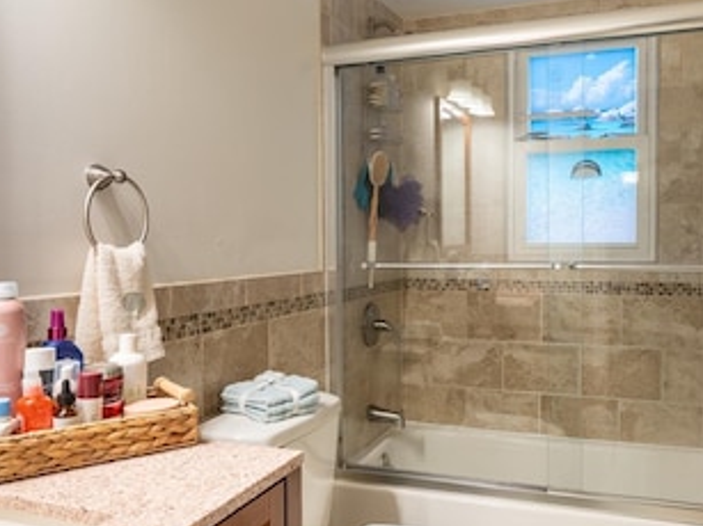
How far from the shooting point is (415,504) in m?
1.99

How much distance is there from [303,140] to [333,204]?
26 cm

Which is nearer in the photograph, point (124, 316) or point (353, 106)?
point (124, 316)

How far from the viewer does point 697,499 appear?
1872mm

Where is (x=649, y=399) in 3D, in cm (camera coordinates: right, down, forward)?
(119, 54, 231)

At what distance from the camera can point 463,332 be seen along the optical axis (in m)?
2.59

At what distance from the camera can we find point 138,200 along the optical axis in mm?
1414

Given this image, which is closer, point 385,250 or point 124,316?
point 124,316

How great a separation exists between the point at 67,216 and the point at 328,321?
1.09m

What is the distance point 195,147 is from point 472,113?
3.87 ft

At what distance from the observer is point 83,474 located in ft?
3.24

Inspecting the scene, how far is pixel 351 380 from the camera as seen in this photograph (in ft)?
7.57

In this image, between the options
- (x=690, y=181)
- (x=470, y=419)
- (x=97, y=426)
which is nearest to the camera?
(x=97, y=426)

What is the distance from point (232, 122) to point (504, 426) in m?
1.62

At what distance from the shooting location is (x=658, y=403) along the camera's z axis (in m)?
2.30

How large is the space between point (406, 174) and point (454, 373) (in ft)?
2.89

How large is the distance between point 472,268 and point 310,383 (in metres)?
1.11

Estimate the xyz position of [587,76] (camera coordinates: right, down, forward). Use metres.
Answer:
(0.86, -0.68, 2.15)

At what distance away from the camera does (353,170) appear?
232 cm

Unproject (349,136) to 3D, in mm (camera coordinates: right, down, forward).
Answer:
(3, -473, 2281)

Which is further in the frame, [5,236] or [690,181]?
[690,181]

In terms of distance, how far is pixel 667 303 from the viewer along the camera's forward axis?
2.26 m

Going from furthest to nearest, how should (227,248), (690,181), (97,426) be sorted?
(690,181) → (227,248) → (97,426)
